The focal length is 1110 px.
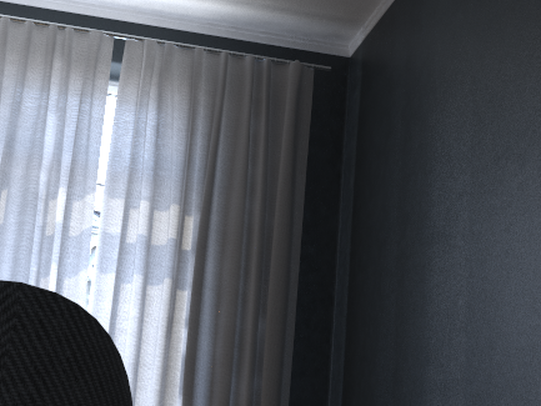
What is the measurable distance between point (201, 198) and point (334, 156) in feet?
2.56

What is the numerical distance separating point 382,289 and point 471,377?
1.05 metres

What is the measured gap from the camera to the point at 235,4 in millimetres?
5354

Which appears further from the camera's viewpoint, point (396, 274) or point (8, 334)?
point (396, 274)

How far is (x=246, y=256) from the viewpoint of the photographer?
5110mm

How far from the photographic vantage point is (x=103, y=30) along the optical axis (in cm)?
544

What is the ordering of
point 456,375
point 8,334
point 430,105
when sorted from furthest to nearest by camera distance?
point 430,105 → point 456,375 → point 8,334

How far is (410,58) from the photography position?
476cm

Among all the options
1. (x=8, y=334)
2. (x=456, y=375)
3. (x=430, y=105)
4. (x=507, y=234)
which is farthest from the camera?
(x=430, y=105)

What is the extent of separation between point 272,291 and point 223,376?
457 mm

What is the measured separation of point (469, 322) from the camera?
12.3 ft

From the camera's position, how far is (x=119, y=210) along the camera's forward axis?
503 cm

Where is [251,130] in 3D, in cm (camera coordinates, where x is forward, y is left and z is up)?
(529, 9, 35)

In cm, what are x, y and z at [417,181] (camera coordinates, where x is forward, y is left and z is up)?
(445, -58, 8)

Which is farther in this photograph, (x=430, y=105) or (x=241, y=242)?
(x=241, y=242)

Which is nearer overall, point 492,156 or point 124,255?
point 492,156

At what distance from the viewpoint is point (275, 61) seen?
5406 mm

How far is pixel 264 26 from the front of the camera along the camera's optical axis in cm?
557

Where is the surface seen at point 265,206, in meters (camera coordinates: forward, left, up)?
(5.16, 0.03, -0.02)

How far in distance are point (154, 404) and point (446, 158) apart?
1.70 metres

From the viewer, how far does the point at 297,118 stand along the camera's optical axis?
535 centimetres

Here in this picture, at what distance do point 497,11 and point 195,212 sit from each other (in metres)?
1.80

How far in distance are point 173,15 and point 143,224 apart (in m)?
1.14
